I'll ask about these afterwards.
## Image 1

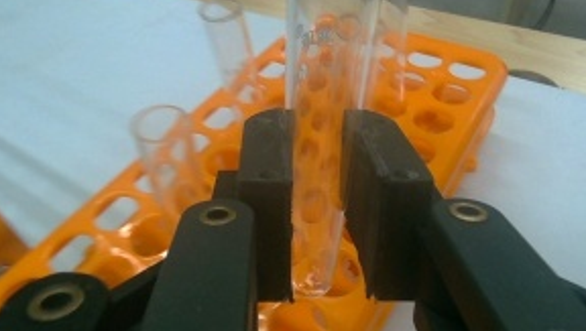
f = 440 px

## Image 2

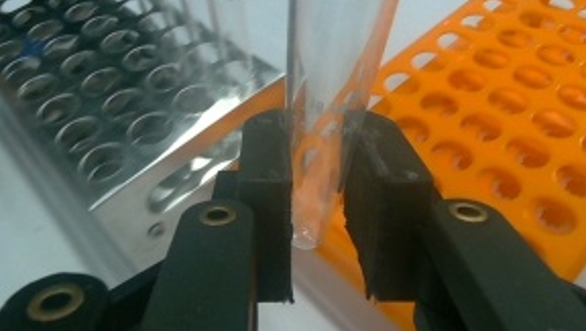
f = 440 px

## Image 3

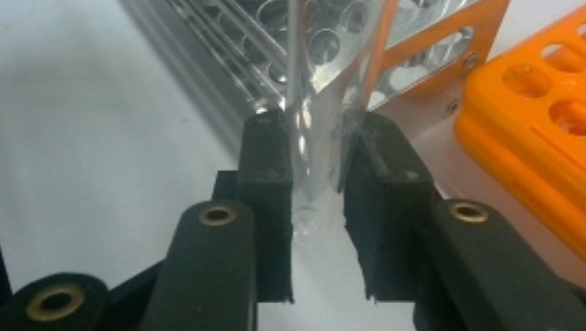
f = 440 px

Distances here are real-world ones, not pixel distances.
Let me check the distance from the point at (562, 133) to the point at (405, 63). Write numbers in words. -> Six centimetres.
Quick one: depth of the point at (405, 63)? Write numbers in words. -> Eighteen centimetres.
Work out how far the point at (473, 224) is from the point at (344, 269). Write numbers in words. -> Twelve centimetres.
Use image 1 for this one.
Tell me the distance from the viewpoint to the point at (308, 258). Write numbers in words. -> Ten centimetres.
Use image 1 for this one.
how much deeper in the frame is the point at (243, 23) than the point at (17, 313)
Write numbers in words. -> Ten centimetres.
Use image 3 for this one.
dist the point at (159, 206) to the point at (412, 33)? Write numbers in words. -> Fourteen centimetres.
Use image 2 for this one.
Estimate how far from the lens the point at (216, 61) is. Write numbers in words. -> Twenty-one centimetres.
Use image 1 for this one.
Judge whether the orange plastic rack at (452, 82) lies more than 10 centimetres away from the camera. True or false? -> True.
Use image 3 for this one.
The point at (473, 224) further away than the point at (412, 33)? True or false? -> False.
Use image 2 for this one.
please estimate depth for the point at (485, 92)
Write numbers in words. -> Twenty-one centimetres.
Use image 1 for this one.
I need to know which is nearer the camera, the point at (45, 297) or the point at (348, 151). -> The point at (45, 297).
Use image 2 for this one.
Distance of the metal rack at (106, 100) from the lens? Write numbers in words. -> Twenty centimetres.
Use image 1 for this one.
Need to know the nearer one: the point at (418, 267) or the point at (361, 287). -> The point at (418, 267).
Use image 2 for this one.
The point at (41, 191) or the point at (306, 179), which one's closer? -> The point at (306, 179).
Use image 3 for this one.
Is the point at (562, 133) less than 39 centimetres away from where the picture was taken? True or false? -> True.
